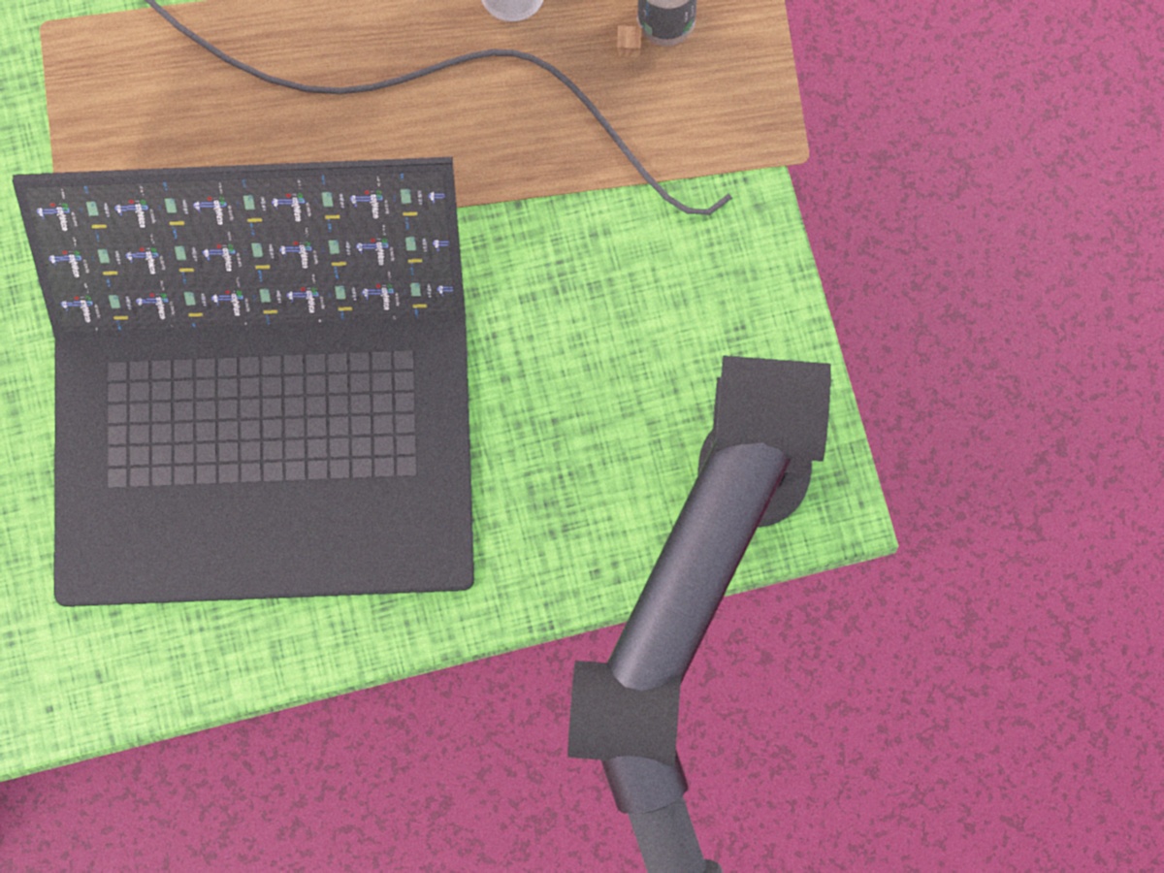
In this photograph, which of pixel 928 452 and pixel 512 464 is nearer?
pixel 512 464

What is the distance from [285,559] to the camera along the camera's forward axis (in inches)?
105.27

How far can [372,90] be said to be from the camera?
9.166 ft

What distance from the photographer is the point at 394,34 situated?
281.0 centimetres

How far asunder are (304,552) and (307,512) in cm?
3.5

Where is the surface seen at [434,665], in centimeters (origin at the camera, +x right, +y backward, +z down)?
(-12.5, -266.7, 19.4)

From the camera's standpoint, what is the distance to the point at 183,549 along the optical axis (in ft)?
8.782

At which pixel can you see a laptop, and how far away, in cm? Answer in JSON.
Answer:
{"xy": [255, 380], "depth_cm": 271.5}

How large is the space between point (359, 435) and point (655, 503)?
10.24 inches

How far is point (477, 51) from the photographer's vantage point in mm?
2799

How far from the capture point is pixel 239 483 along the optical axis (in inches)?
105.97

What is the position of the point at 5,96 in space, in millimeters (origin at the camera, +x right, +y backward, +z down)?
(-512, -2799, -302)

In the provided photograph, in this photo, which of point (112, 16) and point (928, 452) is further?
point (928, 452)

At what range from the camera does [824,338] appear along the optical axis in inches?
107.68

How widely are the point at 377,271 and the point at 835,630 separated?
0.858 meters

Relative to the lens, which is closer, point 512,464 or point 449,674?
point 512,464

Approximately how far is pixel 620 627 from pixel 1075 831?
0.516 meters

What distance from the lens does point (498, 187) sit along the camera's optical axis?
2771mm
